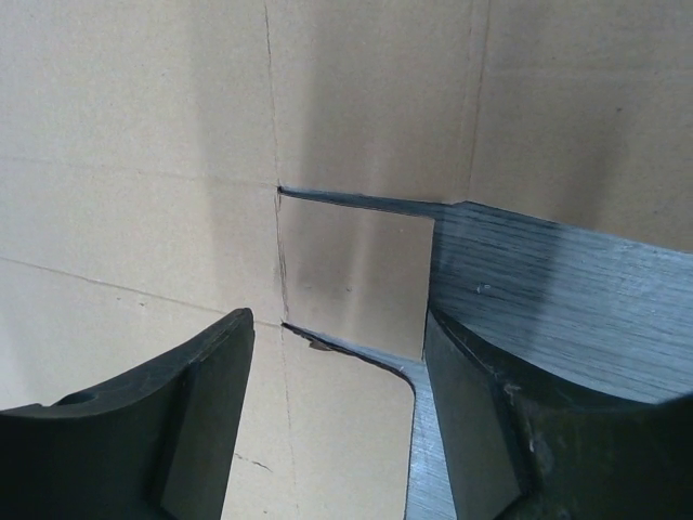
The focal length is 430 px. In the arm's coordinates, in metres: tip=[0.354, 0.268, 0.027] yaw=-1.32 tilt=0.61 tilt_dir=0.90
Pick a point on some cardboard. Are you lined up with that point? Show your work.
Cardboard: pixel (141, 141)
Where the gripper would land if it went straight down: (349, 299)
Error right in the picture ≈ -0.088 m
Error up in the picture ≈ 0.055 m
Picture right, in the arm's axes = (cos(yaw), sin(yaw)) = (cos(-1.32), sin(-1.32)) = (0.248, -0.969)
Picture up, in the arm's axes = (-sin(yaw), cos(yaw)) = (0.969, 0.248)
Move = error right × picture right + error up × picture up = -0.088 × (0.248, -0.969) + 0.055 × (0.969, 0.248) = (0.031, 0.099) m
Goal = tip + move = (0.354, 0.268) + (0.031, 0.099) = (0.385, 0.367) m
Length of the move = √(0.031² + 0.099²) = 0.104 m
Lined up (within 0.02 m)? 0.104 ≥ 0.02, so no
